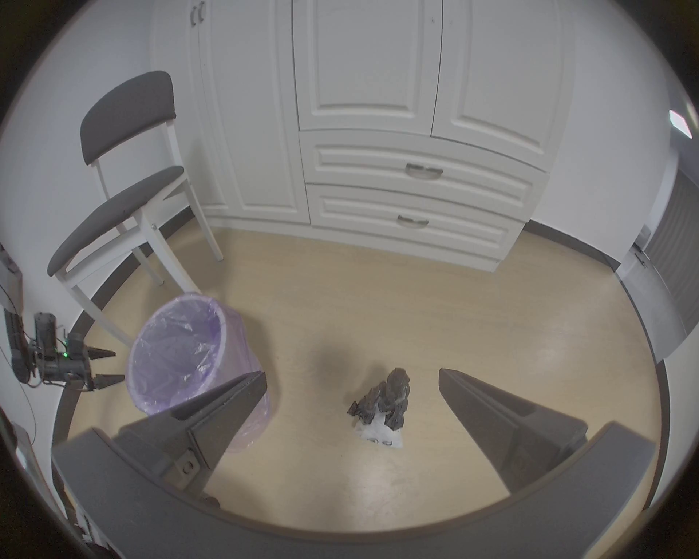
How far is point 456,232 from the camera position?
2.003 feet

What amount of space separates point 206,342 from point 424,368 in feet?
1.705

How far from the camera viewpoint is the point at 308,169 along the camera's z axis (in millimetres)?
587

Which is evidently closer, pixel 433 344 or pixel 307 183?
pixel 433 344

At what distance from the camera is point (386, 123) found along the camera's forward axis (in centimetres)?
43.0

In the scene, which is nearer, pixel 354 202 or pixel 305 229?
pixel 354 202

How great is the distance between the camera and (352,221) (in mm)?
710

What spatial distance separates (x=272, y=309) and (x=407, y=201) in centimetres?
56.5

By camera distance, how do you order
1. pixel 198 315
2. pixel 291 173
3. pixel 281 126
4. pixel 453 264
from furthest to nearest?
pixel 453 264
pixel 291 173
pixel 281 126
pixel 198 315

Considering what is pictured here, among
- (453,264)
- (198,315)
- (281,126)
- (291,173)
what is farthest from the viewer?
(453,264)

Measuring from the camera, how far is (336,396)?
1.331ft

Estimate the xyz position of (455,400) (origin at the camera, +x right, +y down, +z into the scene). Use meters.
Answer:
(0.050, 0.057, 0.073)

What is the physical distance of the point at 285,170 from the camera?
61.0 centimetres

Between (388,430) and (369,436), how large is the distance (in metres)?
0.045

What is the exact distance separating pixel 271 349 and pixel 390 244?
22.60 inches

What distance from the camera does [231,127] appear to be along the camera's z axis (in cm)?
51.1

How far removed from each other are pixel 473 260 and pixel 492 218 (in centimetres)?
19.7

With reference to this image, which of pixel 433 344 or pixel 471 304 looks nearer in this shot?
pixel 433 344

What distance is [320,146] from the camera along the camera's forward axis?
52.0 cm

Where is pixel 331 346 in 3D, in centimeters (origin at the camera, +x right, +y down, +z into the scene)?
(-4.9, 18.1, 49.6)

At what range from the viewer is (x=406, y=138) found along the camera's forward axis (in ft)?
1.455

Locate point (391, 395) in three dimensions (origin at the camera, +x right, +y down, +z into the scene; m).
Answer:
(0.070, 0.191, 0.279)

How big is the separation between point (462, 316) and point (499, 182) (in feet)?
1.437
